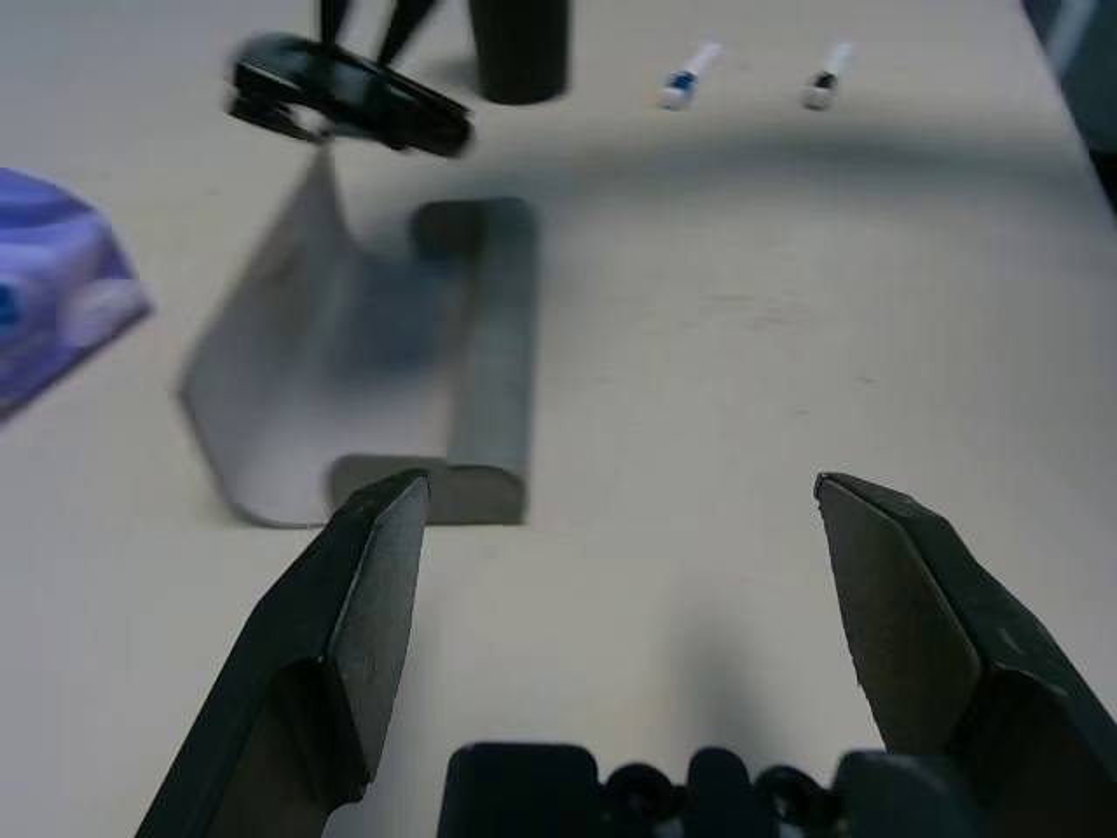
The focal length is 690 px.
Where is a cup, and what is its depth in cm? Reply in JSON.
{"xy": [519, 44], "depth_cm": 40.1}
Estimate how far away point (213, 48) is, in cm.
54.0
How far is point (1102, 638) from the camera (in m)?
0.161
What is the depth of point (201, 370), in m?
0.175
